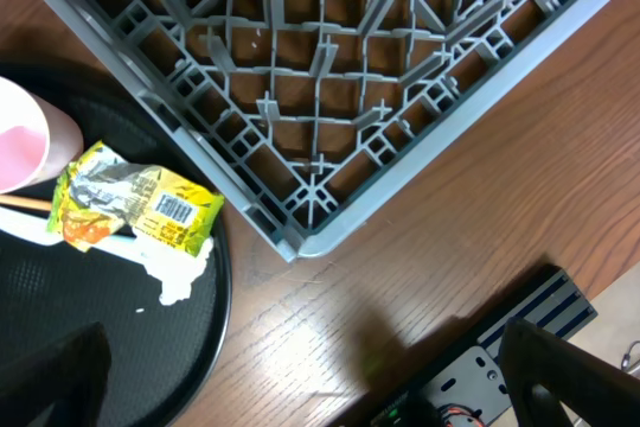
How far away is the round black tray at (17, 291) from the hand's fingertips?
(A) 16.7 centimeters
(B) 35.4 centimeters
B
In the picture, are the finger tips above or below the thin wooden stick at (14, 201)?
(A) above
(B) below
B
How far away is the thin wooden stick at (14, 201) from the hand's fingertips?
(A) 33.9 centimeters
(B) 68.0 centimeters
A
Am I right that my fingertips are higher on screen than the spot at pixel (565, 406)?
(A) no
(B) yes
B
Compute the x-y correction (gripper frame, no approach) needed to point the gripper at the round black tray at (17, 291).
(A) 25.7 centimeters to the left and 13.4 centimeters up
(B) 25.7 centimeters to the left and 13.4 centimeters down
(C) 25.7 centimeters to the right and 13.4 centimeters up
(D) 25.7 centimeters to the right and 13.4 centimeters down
B
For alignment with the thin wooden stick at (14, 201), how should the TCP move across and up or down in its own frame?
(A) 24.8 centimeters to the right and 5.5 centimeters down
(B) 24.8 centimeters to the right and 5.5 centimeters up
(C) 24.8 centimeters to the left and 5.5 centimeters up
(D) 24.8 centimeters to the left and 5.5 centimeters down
D
